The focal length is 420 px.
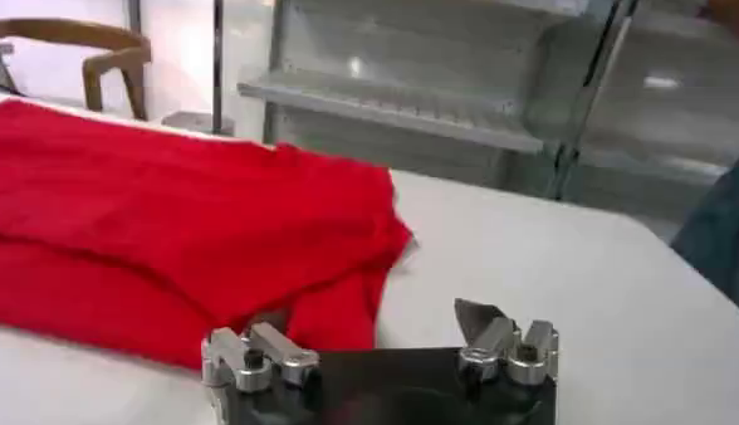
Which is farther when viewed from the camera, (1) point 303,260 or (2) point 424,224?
(2) point 424,224

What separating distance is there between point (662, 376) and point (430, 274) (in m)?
0.171

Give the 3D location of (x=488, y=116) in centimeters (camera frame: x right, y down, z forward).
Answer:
(38.8, -31.4, 137.4)

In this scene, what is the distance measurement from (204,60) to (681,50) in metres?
1.686

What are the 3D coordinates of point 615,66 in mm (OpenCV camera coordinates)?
(610, -363, 1040)

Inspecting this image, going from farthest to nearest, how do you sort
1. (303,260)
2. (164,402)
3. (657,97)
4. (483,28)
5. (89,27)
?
(89,27) > (483,28) > (657,97) > (303,260) > (164,402)

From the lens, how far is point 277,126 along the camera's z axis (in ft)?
5.311

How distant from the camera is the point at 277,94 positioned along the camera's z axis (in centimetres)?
123.0

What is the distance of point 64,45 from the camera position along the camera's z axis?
5.895 ft

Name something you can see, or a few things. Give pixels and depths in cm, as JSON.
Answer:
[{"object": "red sleeve fabric", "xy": [172, 239], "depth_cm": 31.4}]

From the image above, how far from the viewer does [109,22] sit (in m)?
1.801

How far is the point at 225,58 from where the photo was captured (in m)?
1.133

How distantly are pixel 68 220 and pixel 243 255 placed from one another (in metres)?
0.137

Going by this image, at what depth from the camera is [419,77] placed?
58.60 inches

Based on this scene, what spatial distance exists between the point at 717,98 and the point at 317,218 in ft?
3.947

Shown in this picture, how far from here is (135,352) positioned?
0.216 m

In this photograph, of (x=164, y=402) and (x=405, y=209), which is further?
(x=405, y=209)

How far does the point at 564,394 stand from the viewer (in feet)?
0.799
